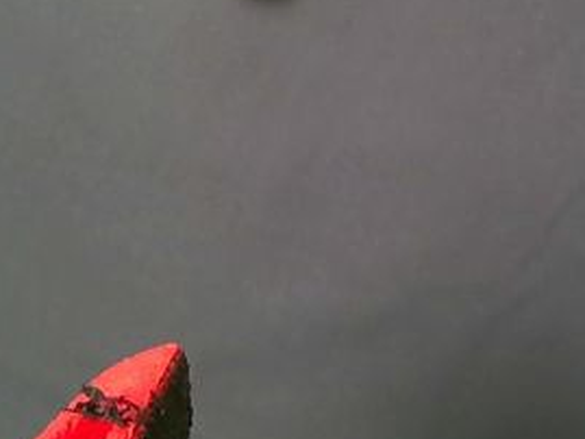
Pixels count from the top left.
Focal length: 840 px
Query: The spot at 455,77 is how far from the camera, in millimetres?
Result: about 336 mm
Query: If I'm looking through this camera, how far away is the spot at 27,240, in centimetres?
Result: about 36.6 cm
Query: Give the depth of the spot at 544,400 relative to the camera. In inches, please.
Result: about 13.6 in
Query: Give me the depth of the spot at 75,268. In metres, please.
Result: about 0.364 m
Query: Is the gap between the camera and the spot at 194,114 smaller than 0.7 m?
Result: yes
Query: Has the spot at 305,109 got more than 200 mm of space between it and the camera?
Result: yes
